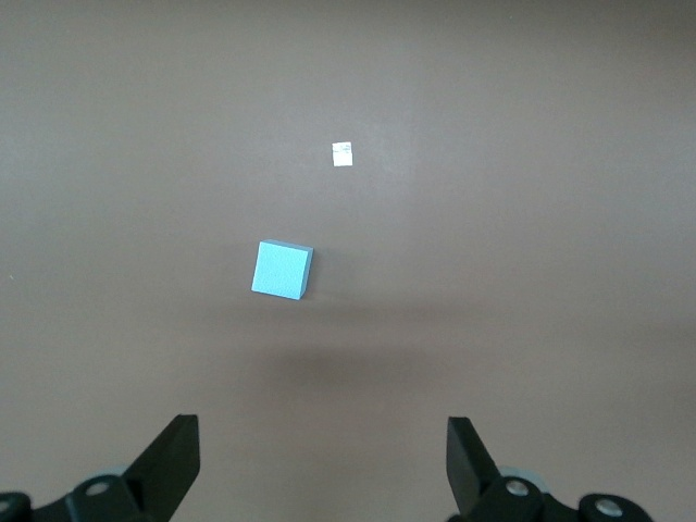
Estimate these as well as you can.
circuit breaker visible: No
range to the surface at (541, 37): 53 centimeters
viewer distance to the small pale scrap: 55 centimeters
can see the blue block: Yes
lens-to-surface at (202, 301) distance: 58 centimeters
